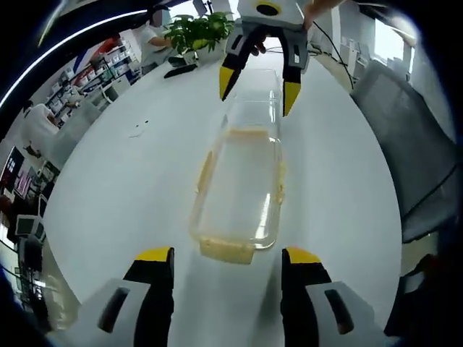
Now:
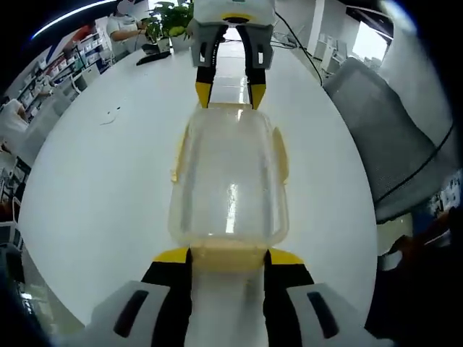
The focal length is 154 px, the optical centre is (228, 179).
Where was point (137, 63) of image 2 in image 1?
[165, 76]
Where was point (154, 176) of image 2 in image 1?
[178, 190]
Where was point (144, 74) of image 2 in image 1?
[171, 87]
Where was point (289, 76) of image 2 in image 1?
[315, 84]
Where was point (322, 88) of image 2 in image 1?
[348, 94]
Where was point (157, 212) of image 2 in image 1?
[178, 225]
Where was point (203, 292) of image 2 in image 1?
[213, 304]
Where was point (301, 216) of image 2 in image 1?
[322, 236]
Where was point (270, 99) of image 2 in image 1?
[295, 110]
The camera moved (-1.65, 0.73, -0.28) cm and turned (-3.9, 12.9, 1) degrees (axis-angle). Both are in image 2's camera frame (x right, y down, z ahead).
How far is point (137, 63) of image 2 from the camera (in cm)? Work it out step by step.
Same point in image 1: (165, 76)
Lens distortion: too large to triangulate
Depth ≈ 48.1 cm
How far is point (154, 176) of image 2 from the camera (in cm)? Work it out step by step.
Same point in image 1: (178, 190)
Lens distortion: too large to triangulate
Depth ≈ 20.3 cm
